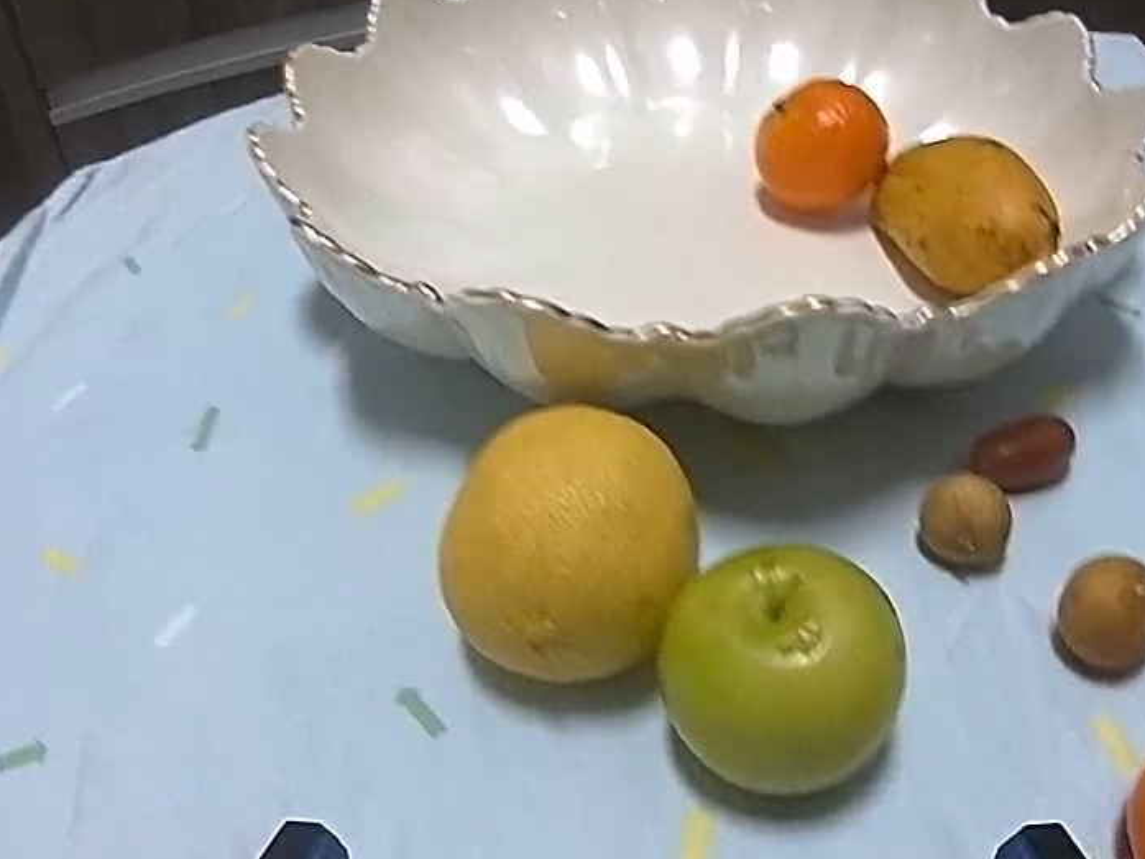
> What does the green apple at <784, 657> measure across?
45mm.
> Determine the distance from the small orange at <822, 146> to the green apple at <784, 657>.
196mm.
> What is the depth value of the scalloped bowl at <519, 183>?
346mm.
